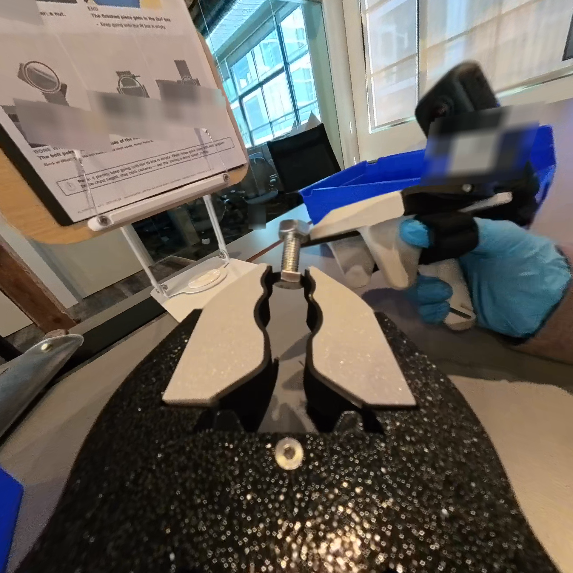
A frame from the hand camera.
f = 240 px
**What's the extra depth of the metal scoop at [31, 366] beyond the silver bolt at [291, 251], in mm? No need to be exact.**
198

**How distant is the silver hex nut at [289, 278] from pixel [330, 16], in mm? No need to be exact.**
4755

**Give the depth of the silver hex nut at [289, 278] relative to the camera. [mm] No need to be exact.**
123

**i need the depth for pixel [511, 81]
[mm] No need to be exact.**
2679

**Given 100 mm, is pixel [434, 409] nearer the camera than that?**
yep

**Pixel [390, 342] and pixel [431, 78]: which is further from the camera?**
pixel [431, 78]

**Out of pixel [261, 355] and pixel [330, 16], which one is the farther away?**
pixel [330, 16]

